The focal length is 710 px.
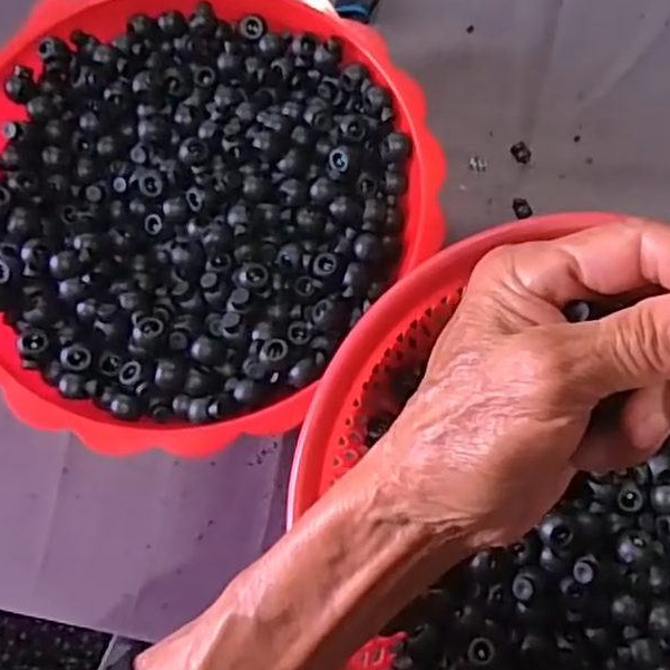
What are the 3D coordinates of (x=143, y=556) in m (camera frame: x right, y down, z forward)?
(-0.099, 0.115, 0.386)

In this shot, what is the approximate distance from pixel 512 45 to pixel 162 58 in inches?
8.47

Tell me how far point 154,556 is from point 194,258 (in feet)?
0.519

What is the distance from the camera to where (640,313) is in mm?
183

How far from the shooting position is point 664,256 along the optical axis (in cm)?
18.1

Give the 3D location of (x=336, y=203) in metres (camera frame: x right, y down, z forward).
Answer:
(0.001, -0.068, 0.361)

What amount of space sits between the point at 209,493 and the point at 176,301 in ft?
0.354

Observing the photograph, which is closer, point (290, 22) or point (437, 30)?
point (290, 22)

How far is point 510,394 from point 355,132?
8.68 inches

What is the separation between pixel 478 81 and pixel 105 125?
222mm

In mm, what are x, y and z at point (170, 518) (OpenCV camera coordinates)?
(-86, 97, 389)

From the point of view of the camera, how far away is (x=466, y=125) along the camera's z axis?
16.67 inches

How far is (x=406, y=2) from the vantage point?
0.449 meters

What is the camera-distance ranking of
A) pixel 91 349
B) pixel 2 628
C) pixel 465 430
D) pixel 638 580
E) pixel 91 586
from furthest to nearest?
pixel 2 628 → pixel 91 586 → pixel 91 349 → pixel 638 580 → pixel 465 430

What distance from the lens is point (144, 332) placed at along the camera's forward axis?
342 millimetres

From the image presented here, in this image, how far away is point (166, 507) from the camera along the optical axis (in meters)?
0.390

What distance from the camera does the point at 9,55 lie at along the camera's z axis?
14.55 inches

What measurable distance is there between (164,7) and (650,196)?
11.67 inches

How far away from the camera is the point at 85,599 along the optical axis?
381mm

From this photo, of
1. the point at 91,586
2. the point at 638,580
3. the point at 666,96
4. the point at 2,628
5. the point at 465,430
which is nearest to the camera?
the point at 465,430

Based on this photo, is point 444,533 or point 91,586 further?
point 91,586

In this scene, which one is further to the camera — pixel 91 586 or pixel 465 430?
pixel 91 586

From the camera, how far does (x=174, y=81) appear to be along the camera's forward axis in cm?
38.5
